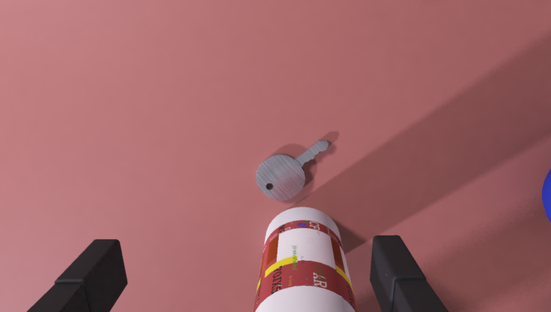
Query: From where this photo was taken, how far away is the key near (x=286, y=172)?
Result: around 17.8cm
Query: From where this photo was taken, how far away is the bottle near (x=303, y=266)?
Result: around 13.7cm
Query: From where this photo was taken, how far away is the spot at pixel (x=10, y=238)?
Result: around 20.6cm
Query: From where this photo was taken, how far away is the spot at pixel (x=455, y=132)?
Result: around 17.0cm
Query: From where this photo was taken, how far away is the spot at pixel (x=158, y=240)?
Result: around 20.1cm
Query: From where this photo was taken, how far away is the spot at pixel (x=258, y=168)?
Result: around 17.8cm
